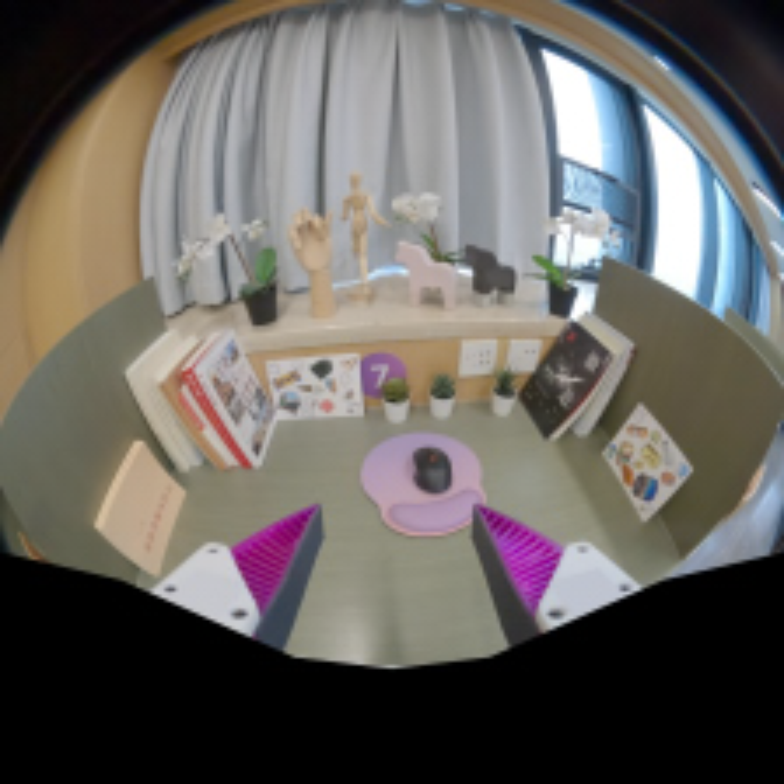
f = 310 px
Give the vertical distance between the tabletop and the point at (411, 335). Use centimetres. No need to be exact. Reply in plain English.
Its height is 19 centimeters.
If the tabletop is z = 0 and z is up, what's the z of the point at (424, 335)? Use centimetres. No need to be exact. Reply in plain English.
It's 18 centimeters up.
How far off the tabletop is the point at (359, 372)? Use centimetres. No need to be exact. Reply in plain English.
Its height is 11 centimeters.
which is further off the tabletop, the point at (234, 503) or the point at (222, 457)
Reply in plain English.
It's the point at (222, 457).
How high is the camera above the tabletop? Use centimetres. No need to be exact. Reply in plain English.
The camera is at 45 centimeters.
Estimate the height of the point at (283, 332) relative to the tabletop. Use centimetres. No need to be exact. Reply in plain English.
It's 21 centimeters up.
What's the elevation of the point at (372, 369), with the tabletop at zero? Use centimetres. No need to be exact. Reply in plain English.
It's 11 centimeters up.
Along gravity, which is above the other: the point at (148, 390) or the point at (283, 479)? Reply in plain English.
It's the point at (148, 390).
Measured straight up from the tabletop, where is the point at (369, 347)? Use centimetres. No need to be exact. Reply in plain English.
It's 16 centimeters up.
